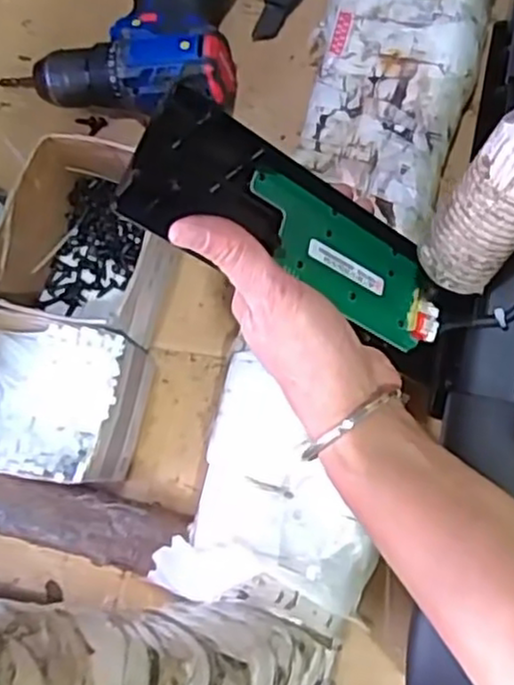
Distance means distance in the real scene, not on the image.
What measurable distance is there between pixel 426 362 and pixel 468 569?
12.1 centimetres

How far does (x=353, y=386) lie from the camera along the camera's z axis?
0.312 m

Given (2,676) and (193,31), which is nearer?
(2,676)

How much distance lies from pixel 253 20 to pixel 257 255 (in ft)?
1.125

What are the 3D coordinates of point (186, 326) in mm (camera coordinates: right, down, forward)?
(-46, -15, 518)

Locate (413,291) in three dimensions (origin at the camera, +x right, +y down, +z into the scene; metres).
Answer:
(0.088, -0.029, 0.386)

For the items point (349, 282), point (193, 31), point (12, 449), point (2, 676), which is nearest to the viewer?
point (2, 676)

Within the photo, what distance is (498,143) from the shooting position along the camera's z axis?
0.284 metres

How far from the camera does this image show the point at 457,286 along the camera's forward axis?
0.339m

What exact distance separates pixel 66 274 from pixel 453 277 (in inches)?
11.87

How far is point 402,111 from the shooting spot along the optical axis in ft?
1.560

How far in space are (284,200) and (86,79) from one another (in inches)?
10.44

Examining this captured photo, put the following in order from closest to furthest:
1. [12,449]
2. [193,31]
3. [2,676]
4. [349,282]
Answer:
1. [2,676]
2. [349,282]
3. [12,449]
4. [193,31]

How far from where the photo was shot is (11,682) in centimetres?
23.4

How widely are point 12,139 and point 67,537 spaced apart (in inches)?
11.77

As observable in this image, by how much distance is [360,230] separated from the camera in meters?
0.376

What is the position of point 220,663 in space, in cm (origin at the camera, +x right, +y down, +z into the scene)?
(-1.2, 13.3, 33.1)

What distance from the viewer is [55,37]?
592 mm

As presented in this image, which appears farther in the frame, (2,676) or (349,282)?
(349,282)

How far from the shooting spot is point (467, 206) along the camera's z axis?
0.307 meters

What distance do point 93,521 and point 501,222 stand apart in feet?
1.048

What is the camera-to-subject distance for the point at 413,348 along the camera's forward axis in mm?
375
